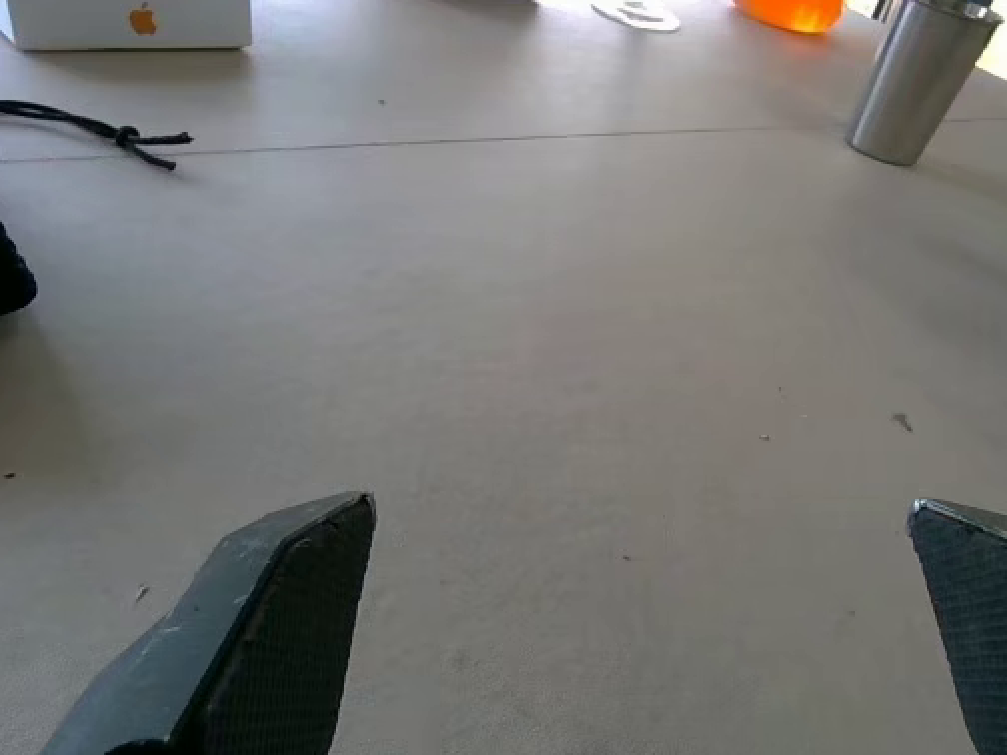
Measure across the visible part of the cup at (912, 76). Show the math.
Real size ~ 5.1 cm
Edge pixels: (875, 63), (958, 93)
Size in the image = sqrt((958 - 875)**2 + (93 - 63)**2) = 88 px
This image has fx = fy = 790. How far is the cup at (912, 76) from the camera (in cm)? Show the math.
Distance from the camera = focal length * real size / size in the image = 790 * 5.1 / 88 = 45.8 cm
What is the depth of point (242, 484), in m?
0.19
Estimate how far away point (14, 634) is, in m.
0.15
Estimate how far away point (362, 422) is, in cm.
21.5
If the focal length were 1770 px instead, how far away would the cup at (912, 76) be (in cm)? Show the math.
Distance from the camera = focal length * real size / size in the image = 1770 * 5.1 / 88 = 102.6 cm
